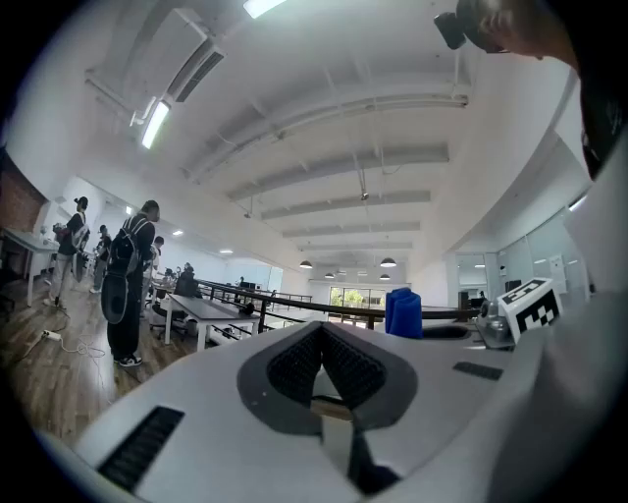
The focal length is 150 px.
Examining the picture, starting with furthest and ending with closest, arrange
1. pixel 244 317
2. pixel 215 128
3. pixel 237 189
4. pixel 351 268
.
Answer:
pixel 351 268 > pixel 237 189 > pixel 215 128 > pixel 244 317

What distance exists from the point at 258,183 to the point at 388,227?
430.5 cm

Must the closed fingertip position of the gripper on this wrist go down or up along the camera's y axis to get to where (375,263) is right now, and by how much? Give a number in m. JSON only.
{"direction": "down", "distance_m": 0.495}

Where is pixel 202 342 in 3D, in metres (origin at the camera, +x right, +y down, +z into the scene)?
(-1.050, 0.842, 1.035)

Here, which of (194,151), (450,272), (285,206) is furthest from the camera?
(285,206)

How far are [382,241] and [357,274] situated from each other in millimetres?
1685

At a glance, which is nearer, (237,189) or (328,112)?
(328,112)

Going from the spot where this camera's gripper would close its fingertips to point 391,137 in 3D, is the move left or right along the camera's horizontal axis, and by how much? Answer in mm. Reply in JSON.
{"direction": "right", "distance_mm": 1258}

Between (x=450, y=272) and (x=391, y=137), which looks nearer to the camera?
(x=391, y=137)

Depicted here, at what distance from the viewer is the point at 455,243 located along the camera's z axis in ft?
7.22

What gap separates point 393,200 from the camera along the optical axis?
11.814 feet

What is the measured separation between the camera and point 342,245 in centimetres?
606.8

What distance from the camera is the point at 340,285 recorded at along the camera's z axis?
5.91 metres

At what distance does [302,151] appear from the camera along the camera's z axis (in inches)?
101.40

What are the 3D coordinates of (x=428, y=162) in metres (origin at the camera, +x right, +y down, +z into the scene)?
(2.064, -1.640, 2.145)

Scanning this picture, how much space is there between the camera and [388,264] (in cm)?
443.5

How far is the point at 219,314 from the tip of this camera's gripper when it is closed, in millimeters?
1762

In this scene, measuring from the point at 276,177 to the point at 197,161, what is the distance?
188.7 cm

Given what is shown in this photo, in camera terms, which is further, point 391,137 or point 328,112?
point 391,137

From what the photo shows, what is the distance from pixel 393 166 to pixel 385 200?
4.130ft

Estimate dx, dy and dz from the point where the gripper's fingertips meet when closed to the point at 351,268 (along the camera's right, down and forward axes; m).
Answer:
(1.442, 0.705, 6.009)

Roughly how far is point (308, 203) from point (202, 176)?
2.96 metres

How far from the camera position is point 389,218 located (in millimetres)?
4544

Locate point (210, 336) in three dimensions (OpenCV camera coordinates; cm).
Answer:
(-187.4, 151.0, 207.0)

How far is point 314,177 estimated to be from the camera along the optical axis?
3017 mm

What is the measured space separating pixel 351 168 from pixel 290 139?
1.28 metres

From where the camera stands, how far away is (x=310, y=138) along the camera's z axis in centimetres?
227.2
